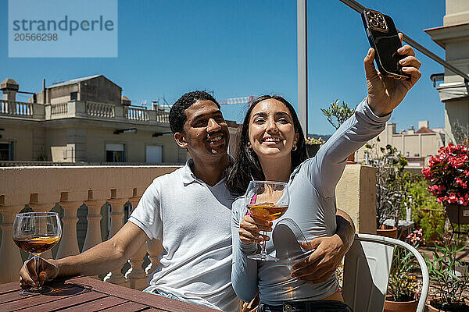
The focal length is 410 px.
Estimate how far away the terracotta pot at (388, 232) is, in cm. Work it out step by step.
Endpoints: (376, 229), (397, 233)
Actual span ≈ 19.7 cm
Span in pixels = √((397 - 376)² + (233 - 229)²) = 21 px
Depth = focal length · actual span / span in pixels = 410 · 19.7 / 21 = 384.6 cm
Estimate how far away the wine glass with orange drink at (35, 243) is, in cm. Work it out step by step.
Endpoints: (35, 212), (35, 294)
Actual span ≈ 24.3 cm
Span in pixels = 294 - 212 = 82 px
Depth = focal length · actual span / span in pixels = 410 · 24.3 / 82 = 121.5 cm
